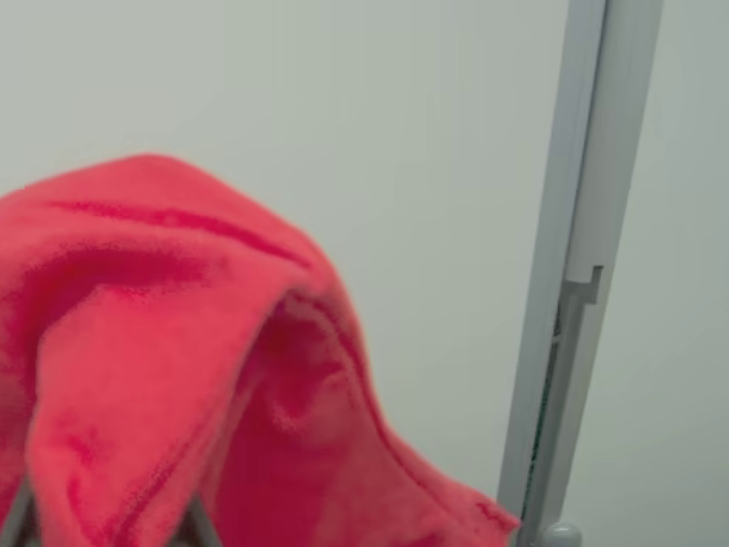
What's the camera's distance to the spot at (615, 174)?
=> around 72.5 cm
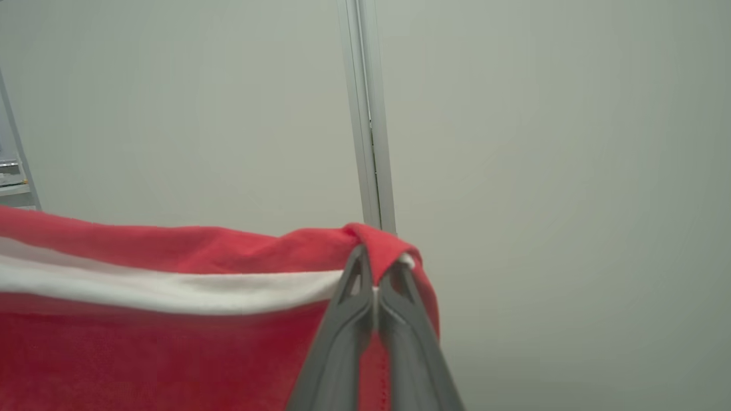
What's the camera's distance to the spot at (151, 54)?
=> around 76.6 cm
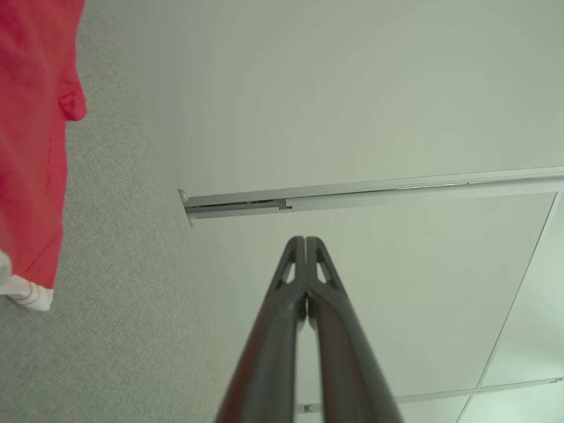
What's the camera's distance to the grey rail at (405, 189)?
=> around 74.0 cm
